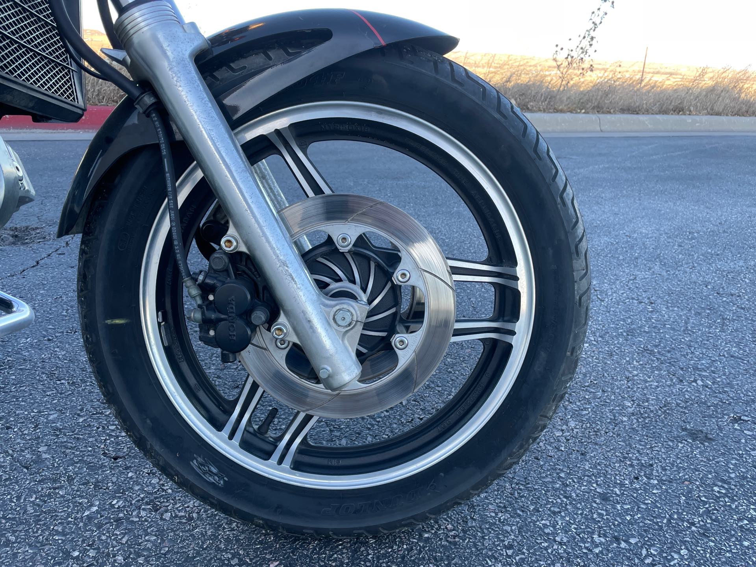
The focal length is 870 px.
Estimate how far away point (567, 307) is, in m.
1.078
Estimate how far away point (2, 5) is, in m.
0.994
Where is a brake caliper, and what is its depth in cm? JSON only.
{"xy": [229, 305], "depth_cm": 104.4}
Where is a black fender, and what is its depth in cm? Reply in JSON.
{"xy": [251, 91], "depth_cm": 101.7}
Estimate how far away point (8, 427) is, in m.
1.385
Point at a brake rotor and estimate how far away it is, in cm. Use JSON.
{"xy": [385, 320], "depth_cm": 111.5}
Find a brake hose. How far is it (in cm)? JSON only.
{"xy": [173, 206], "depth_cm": 100.5}
